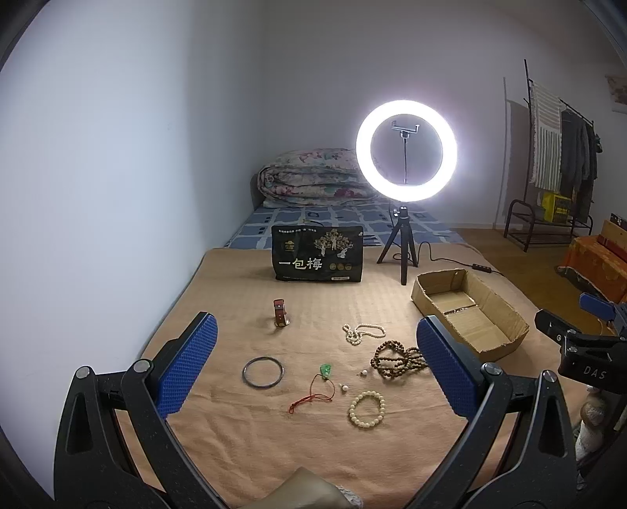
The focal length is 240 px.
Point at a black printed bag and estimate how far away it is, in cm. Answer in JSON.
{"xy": [305, 253], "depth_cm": 62.5}
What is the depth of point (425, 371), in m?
0.349
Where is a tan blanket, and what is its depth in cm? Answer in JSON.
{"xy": [240, 435], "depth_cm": 25.4}
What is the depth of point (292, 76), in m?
1.437
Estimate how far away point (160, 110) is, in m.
0.433
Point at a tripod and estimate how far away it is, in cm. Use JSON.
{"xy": [401, 225], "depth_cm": 62.2}
